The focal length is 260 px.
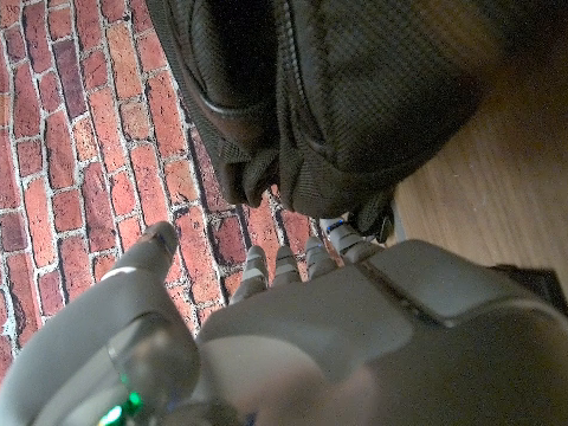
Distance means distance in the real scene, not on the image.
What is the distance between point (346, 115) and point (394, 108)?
0.011 m

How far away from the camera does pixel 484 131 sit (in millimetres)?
156

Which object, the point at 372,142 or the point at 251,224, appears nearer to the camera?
the point at 372,142

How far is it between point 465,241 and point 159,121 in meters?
0.560

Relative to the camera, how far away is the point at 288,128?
108mm

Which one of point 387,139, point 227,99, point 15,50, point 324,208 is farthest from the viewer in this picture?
point 15,50

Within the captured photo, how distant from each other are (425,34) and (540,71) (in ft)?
0.341

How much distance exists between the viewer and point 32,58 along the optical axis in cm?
56.9

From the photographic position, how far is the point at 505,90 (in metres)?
0.139

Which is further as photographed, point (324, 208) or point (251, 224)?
point (251, 224)

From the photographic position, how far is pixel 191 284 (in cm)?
50.2

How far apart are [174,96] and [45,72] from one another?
345mm

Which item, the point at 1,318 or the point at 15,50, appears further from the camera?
the point at 15,50

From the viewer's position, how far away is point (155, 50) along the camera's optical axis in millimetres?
567

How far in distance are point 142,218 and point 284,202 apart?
0.461 metres

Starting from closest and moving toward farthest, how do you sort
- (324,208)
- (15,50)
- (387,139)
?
(387,139)
(324,208)
(15,50)

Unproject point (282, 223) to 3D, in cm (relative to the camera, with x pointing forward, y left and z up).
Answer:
(53.2, 0.7, -1.9)

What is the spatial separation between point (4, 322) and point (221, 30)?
2.465 ft

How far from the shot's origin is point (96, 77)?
0.555 meters

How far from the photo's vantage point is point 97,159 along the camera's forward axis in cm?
53.9

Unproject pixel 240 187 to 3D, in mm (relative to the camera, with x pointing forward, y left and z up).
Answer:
(199, 34, 18)

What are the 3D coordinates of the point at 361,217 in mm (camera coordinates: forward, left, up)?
(271, -73, -4)

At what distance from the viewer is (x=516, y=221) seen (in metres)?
0.152
